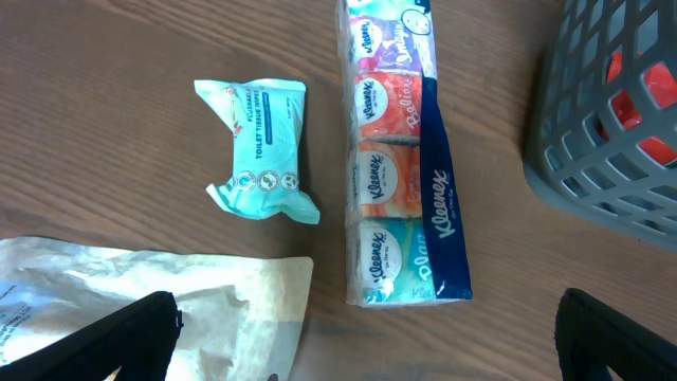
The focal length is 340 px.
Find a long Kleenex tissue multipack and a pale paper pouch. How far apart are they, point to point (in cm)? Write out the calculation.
Long Kleenex tissue multipack: pixel (407, 260), depth ~ 20.8 cm
Pale paper pouch: pixel (69, 282), depth ~ 22.5 cm
Difference across the image ~ 22.1 cm
Depth difference = 22.5 - 20.8 = 1.7 cm
Straight-line distance = sqrt(difference across the image**2 + depth difference**2) = sqrt(22.1**2 + 1.7**2) = 22.2 cm
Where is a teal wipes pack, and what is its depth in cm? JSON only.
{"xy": [257, 106], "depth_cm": 24.8}
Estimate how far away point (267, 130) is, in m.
0.24
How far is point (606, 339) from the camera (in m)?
0.07
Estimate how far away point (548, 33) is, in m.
0.35
